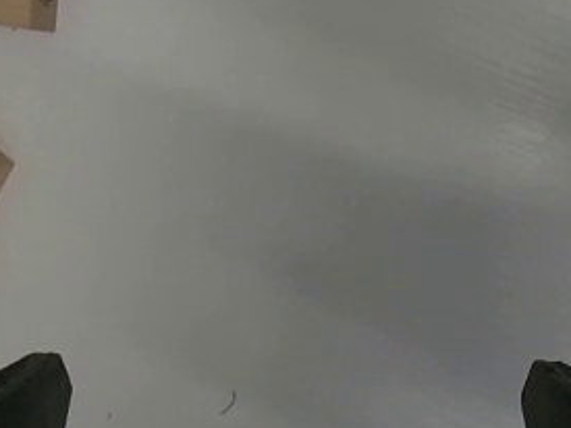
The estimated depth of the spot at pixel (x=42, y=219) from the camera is 30 cm.
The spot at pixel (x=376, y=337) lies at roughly 26 cm from the camera.
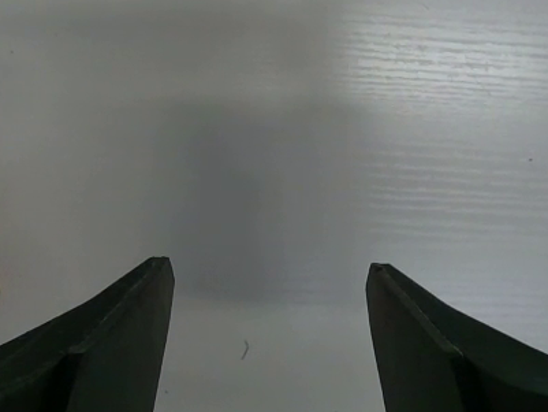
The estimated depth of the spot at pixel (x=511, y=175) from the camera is 24 cm.
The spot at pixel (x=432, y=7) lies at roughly 22 cm from the camera.
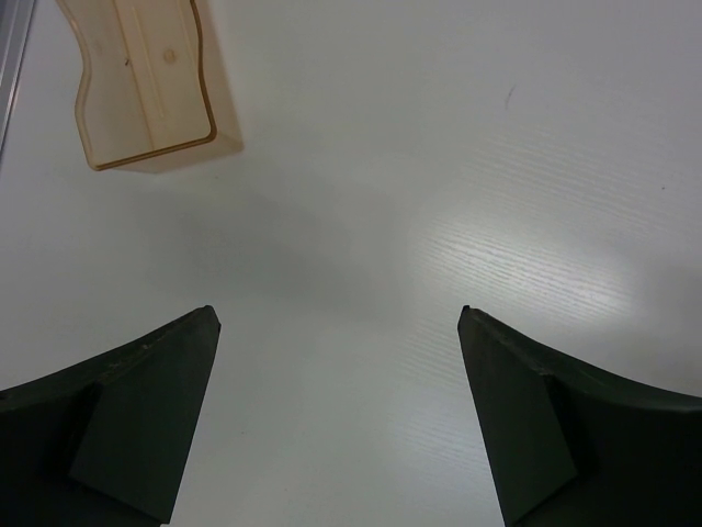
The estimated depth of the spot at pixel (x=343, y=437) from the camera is 33 cm.
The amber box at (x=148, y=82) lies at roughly 30 cm from the camera.
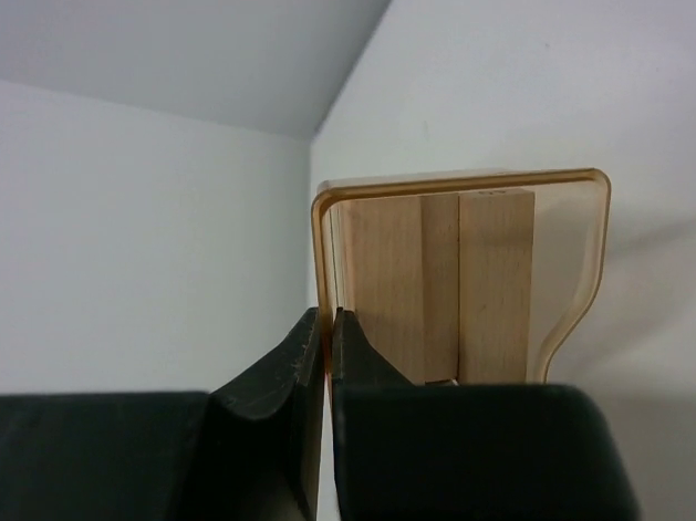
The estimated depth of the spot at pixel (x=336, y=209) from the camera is 14 cm.
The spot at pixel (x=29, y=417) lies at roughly 3 cm from the camera.
